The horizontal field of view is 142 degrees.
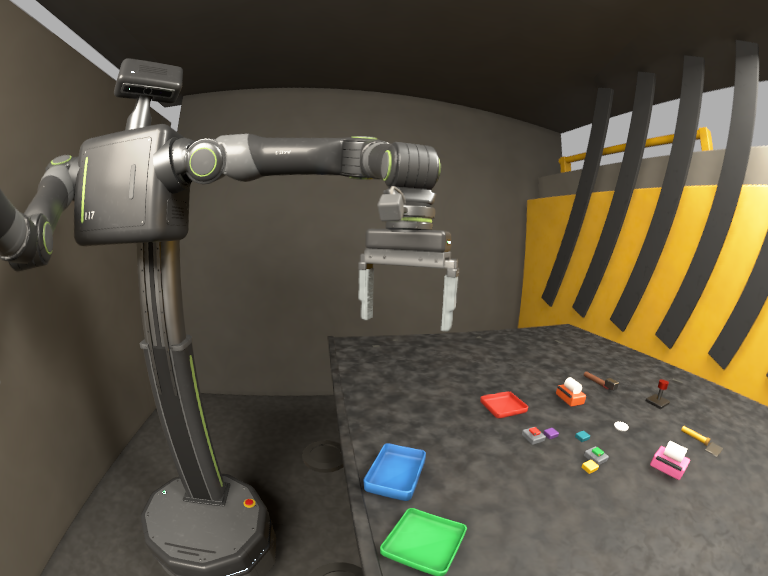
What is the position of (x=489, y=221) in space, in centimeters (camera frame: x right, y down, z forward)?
(84.7, -53.4, 236.0)

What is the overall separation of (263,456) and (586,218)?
8.201ft

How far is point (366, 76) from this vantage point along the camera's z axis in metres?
1.765

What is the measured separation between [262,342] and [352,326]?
27.00 inches

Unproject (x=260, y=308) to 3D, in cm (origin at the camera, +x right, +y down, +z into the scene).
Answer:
(-88.8, 14.7, 211.2)

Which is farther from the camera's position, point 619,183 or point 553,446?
point 619,183

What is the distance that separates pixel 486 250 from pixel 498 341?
47.60 inches

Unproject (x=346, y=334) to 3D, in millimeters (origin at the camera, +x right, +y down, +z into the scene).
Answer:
(-278, 344, 2273)

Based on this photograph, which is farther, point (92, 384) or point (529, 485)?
point (92, 384)

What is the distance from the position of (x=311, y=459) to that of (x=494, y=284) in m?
2.170

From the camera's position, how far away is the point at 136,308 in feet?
5.357

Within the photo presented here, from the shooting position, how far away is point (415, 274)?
90.75 inches

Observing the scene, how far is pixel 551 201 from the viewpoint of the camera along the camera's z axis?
2.062m

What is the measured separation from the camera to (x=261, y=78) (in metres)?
1.684

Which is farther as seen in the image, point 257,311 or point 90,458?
point 257,311

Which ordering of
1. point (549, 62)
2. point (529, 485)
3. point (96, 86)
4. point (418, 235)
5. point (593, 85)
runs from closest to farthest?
point (418, 235) < point (529, 485) < point (96, 86) < point (549, 62) < point (593, 85)

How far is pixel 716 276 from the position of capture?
836 millimetres

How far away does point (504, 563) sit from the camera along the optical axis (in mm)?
306

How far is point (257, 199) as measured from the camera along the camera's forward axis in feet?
6.509

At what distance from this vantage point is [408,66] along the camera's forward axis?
161.2 centimetres

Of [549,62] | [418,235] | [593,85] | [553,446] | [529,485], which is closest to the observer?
[418,235]

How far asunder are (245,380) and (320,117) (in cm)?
204.4

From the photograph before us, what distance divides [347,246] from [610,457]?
1960 mm
